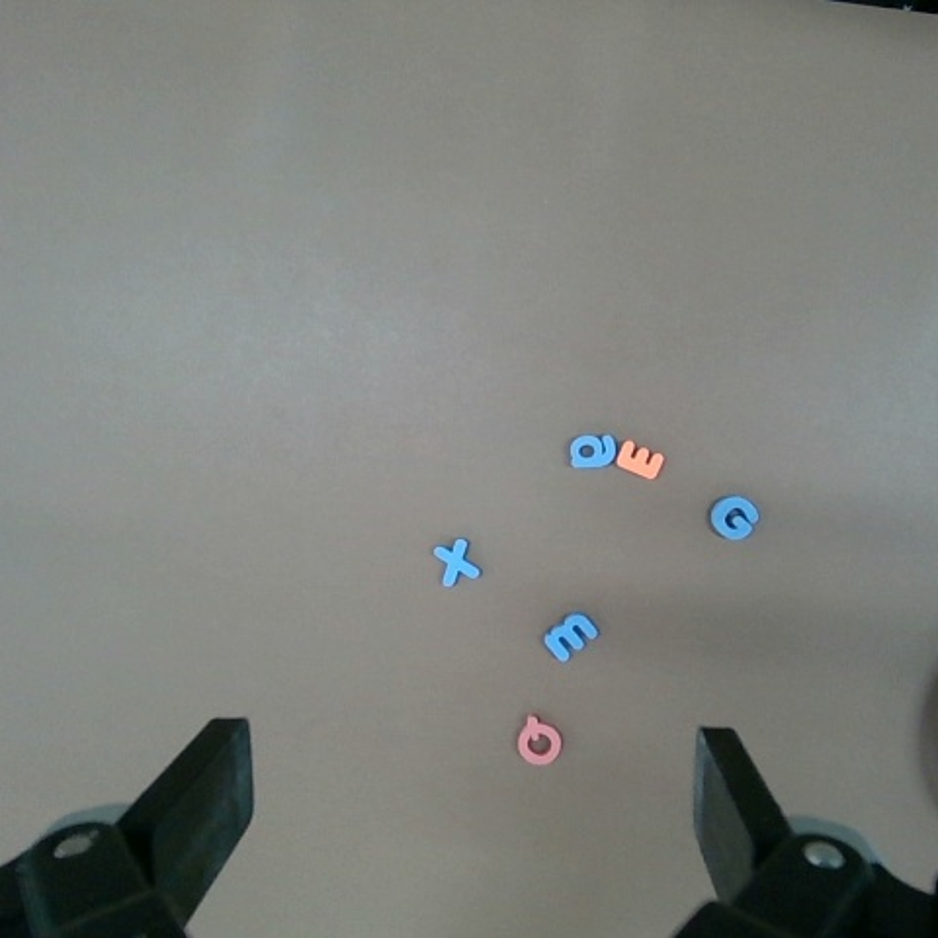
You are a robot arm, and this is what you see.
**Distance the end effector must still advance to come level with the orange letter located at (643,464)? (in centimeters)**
Estimated 40.5 cm.

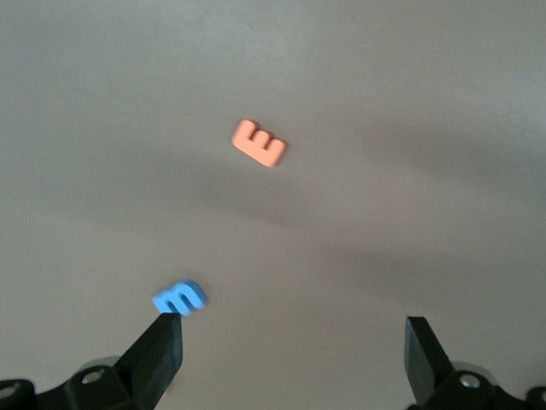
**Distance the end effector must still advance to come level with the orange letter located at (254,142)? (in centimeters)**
Estimated 10.0 cm.

